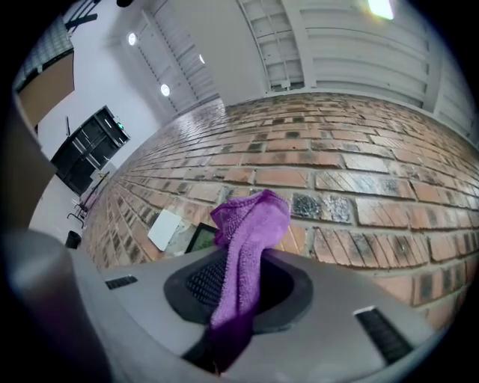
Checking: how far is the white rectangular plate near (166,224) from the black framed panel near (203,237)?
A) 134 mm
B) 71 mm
A
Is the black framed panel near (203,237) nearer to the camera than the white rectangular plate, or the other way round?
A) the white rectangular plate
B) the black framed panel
B
